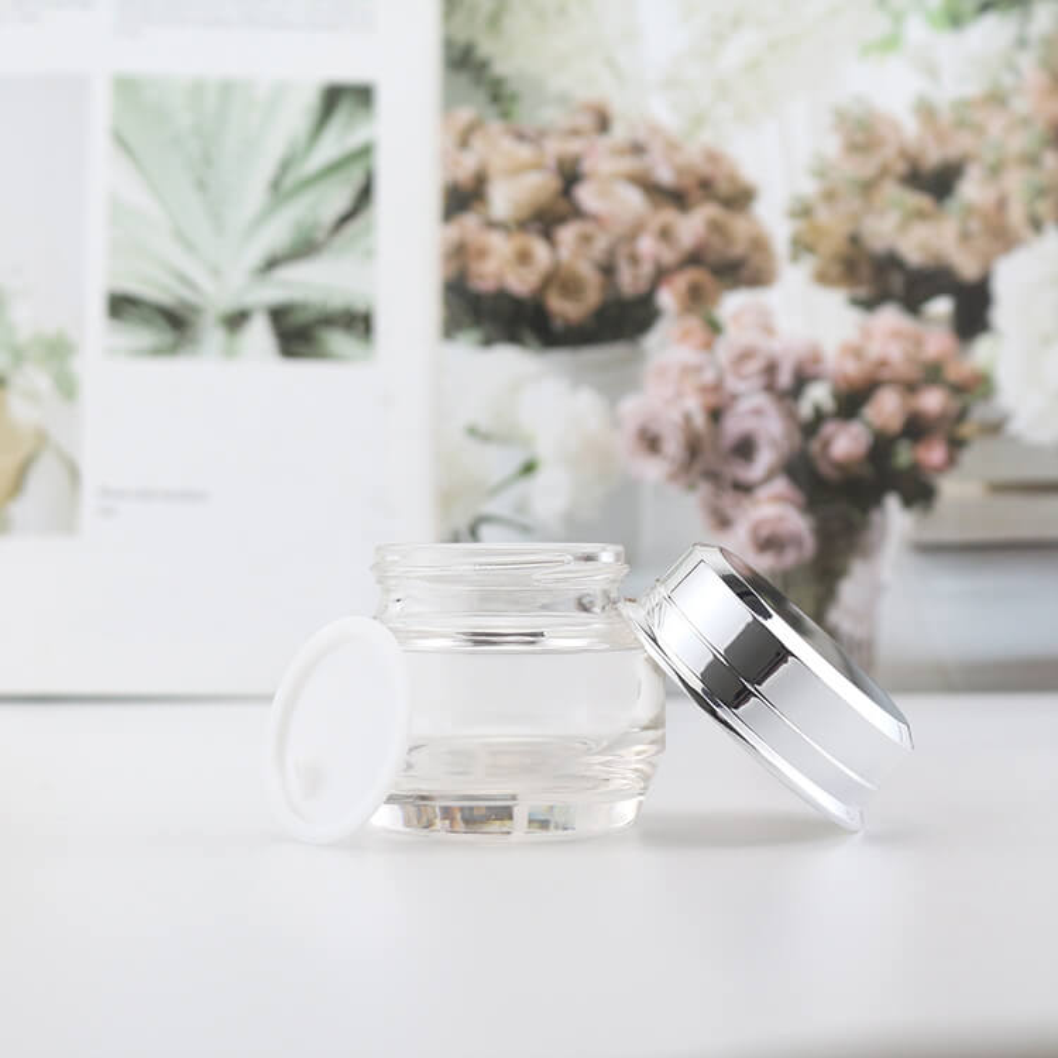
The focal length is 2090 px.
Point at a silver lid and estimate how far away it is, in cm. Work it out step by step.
Pixel: (772, 680)
Edge pixels: (665, 576), (876, 782)
Size in the image = sqrt((876 - 665)**2 + (782 - 576)**2) = 295 px
Physical size ~ 5.0 cm
Distance = focal length * physical size / size in the image = 2090 * 5.0 / 295 = 35.4 cm
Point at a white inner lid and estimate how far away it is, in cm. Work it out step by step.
Pixel: (339, 730)
Edge pixels: (311, 840), (364, 619)
Size in the image = sqrt((364 - 311)**2 + (840 - 619)**2) = 227 px
Physical size ~ 4.0 cm
Distance = focal length * physical size / size in the image = 2090 * 4.0 / 227 = 36.8 cm
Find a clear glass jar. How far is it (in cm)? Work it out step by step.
Pixel: (518, 690)
Edge pixels: (473, 543), (566, 834)
Size in the image = sqrt((566 - 473)**2 + (834 - 543)**2) = 305 px
Physical size ~ 5.2 cm
Distance = focal length * physical size / size in the image = 2090 * 5.2 / 305 = 35.6 cm
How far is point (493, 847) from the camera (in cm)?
35.3
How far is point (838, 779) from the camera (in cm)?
35.6
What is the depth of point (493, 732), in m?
0.35
